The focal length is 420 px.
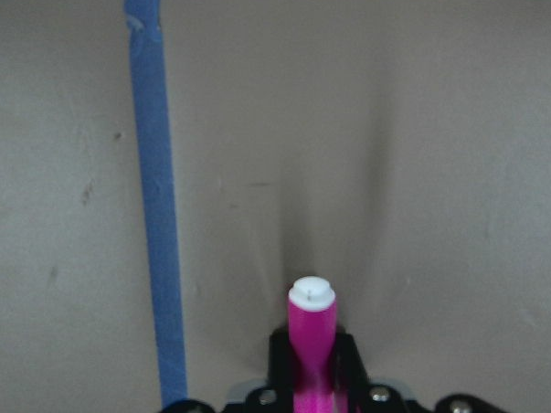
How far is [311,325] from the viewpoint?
0.448 feet

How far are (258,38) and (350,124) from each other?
35mm

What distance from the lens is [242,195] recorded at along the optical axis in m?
0.132

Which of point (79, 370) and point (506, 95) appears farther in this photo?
point (79, 370)

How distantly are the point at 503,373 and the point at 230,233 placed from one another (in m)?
0.110

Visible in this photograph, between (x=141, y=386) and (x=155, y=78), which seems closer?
(x=155, y=78)

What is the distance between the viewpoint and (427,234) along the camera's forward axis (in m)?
0.133

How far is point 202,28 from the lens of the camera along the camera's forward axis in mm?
116

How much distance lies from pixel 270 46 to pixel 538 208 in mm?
95

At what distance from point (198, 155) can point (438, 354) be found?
107 mm

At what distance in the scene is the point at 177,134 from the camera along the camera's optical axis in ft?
0.414

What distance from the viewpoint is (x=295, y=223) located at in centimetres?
13.3

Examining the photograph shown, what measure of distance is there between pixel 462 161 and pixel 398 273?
1.59 inches

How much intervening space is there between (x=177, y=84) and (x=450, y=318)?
4.55 inches

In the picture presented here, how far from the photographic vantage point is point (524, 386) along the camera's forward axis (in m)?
0.153

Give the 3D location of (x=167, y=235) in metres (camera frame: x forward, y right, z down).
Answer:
(0.137, -0.035, 0.009)

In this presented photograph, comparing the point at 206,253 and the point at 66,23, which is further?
the point at 206,253

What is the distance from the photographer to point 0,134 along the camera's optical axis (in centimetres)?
12.6

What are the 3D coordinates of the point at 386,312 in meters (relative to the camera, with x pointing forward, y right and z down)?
(0.143, 0.038, 0.036)

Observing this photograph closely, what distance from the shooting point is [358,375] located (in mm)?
127

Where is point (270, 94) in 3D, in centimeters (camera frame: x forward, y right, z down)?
(11.9, -0.1, -3.1)
